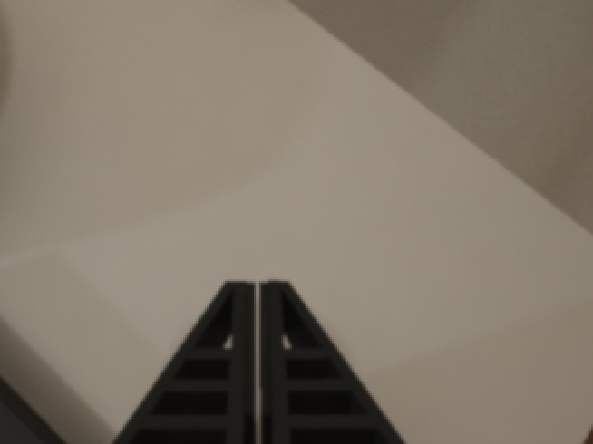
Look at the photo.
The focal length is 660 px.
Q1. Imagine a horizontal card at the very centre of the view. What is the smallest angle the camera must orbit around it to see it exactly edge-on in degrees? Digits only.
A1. 78

